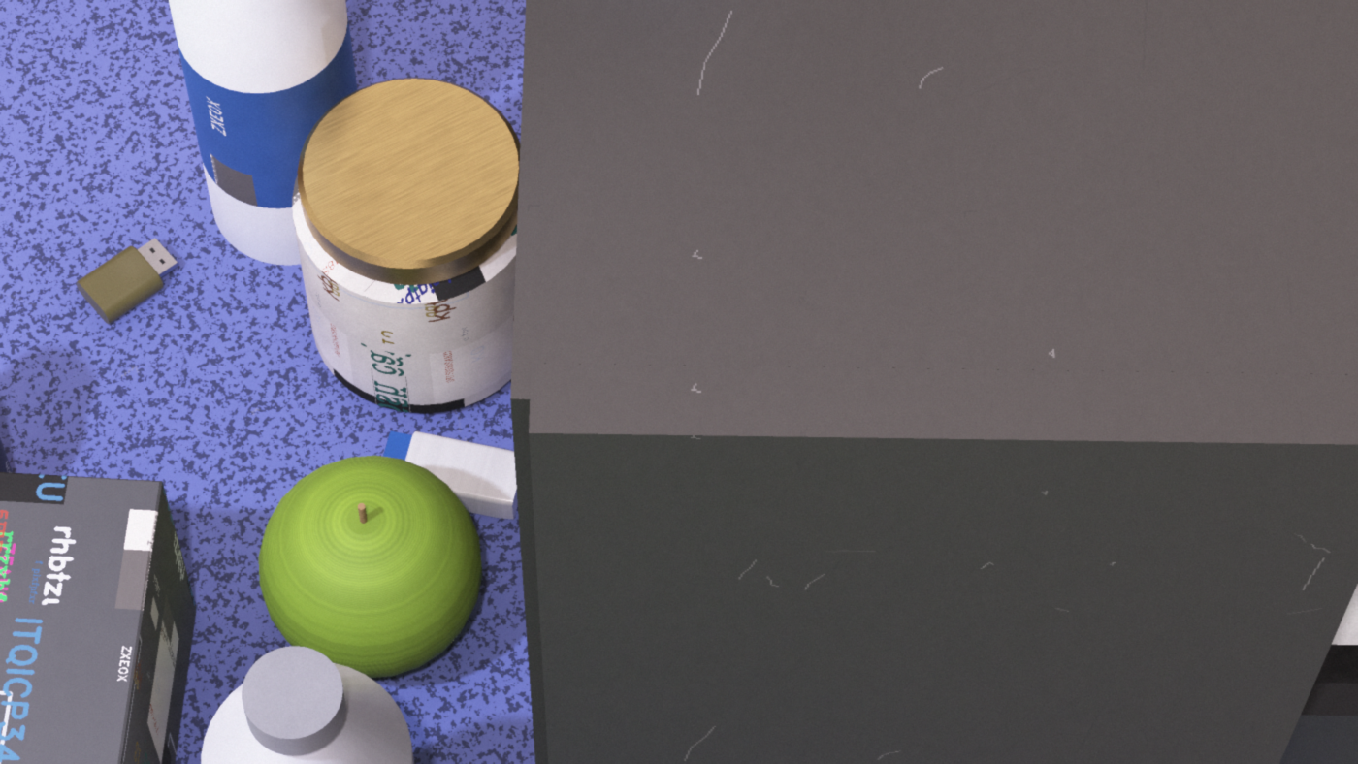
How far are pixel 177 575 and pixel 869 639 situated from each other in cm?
51.7

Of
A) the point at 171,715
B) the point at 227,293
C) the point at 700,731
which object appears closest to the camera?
the point at 700,731

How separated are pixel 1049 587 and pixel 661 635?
0.258ft

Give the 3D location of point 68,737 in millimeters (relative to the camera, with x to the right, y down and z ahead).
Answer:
(-192, 112, 1054)

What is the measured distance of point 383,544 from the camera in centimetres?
112.1

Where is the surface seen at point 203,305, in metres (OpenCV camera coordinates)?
(-0.177, -0.028, 1.246)

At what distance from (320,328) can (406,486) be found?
9.4 centimetres

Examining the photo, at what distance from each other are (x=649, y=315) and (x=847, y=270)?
0.037m

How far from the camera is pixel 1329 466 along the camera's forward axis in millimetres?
601

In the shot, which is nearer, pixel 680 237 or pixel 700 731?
pixel 680 237

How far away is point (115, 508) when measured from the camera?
1093 mm

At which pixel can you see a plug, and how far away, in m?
[464, 469], 1.197 m

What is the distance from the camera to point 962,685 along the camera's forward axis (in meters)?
0.687

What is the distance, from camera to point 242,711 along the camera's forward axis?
1019mm

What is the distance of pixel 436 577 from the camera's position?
112.6 cm

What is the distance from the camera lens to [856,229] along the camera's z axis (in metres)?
0.614

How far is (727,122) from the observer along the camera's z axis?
62.6 centimetres

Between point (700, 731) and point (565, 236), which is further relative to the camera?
point (700, 731)
